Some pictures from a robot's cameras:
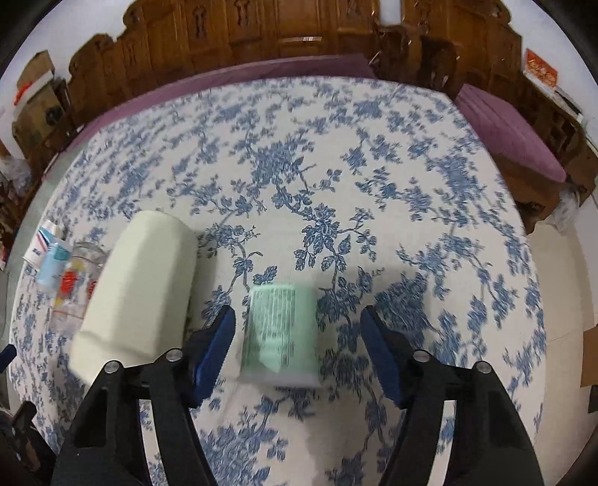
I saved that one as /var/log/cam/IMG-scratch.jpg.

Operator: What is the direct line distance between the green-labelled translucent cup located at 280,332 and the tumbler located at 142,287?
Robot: 9.1 cm
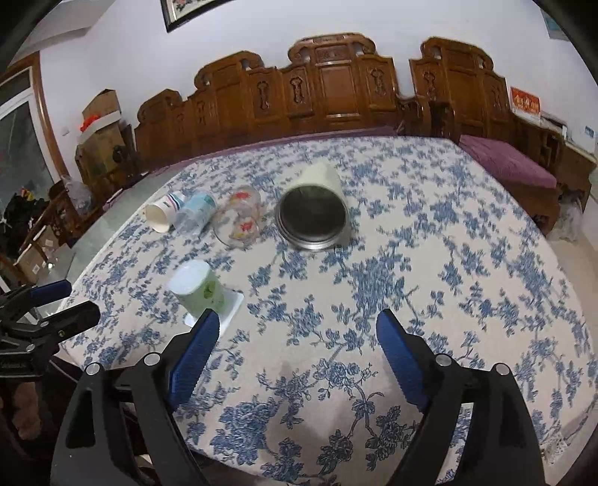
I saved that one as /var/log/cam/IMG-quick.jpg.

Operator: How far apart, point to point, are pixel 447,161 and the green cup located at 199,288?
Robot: 58.6 cm
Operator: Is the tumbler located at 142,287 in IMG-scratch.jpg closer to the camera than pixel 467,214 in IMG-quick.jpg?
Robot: Yes
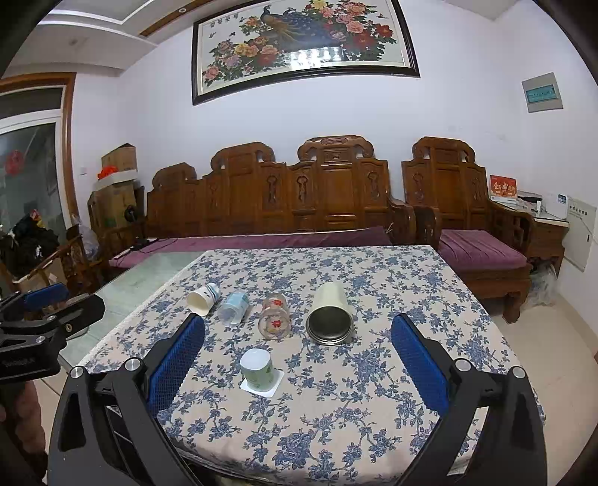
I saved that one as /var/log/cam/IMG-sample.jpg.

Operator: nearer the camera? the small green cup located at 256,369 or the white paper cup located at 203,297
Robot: The small green cup
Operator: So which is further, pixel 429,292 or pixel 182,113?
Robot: Pixel 182,113
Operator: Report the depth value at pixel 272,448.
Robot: 22.9 cm
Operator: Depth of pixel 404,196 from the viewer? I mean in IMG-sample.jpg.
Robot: 146.3 cm
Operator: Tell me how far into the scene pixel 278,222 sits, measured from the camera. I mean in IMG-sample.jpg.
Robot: 161.9 cm
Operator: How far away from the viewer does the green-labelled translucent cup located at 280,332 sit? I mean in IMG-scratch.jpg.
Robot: 12.0 cm
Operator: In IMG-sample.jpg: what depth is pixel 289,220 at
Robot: 160.0 cm
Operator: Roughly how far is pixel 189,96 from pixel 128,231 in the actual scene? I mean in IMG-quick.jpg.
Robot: 140.6 cm
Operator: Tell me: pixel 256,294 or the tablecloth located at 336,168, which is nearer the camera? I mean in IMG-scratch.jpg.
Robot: Pixel 256,294
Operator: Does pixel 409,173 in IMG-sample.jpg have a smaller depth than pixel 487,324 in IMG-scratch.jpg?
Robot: No
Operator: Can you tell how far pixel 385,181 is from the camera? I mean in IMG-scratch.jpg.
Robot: 22.8 cm
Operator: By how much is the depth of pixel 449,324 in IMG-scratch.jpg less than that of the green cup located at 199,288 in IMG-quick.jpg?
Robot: 4.8 cm
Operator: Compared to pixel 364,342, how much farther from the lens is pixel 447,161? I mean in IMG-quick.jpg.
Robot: 25.8 cm
